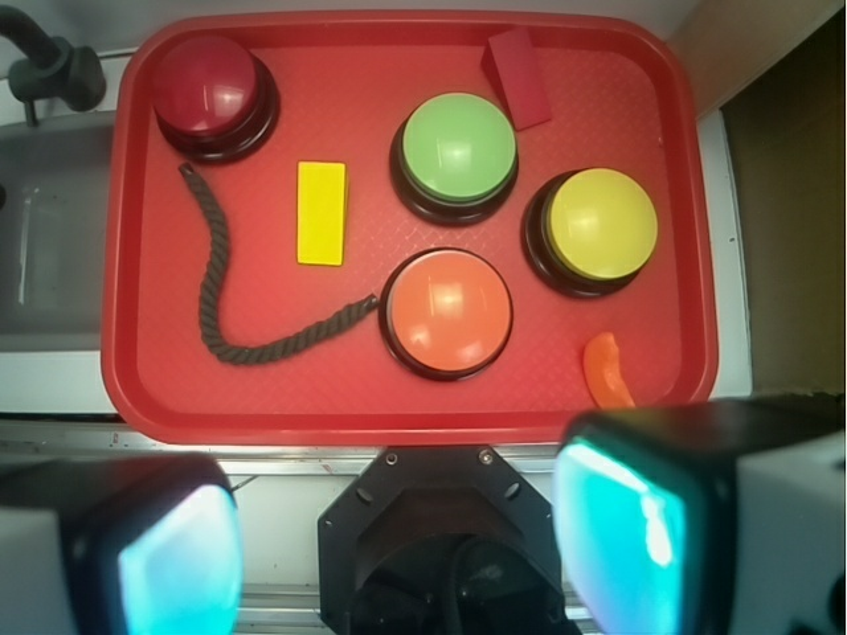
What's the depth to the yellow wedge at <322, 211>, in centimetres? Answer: 28.3 cm.
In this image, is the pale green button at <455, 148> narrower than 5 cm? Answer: No.
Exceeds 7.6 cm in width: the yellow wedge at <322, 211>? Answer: No.
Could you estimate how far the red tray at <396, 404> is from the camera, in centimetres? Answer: 28.9 cm.
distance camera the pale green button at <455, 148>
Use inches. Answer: 10.6 in.
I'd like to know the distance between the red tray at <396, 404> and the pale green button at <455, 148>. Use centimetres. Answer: 16.7 cm.
